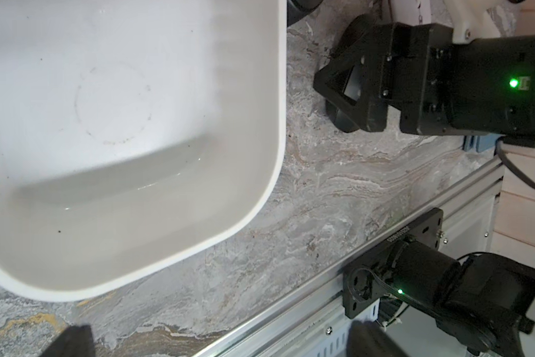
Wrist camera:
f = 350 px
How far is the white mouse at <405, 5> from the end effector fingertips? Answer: 316 millimeters
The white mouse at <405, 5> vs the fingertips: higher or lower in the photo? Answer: higher
